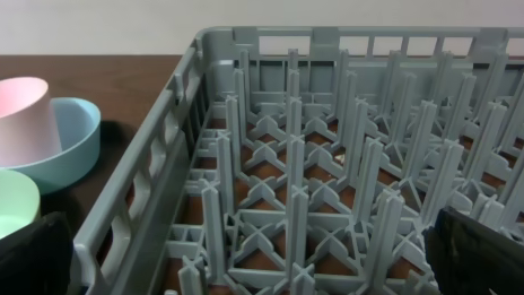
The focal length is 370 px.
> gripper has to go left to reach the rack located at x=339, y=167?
No.
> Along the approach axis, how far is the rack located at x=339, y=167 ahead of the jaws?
The rack located at x=339, y=167 is 222 mm ahead.
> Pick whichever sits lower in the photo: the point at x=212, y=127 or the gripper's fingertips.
In the photo, the gripper's fingertips appear lower than the point at x=212, y=127.
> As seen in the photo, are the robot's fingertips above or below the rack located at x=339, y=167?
In the photo, the robot's fingertips are below the rack located at x=339, y=167.
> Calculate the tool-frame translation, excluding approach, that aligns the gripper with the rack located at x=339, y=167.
You'd move 89 mm right and 124 mm down.
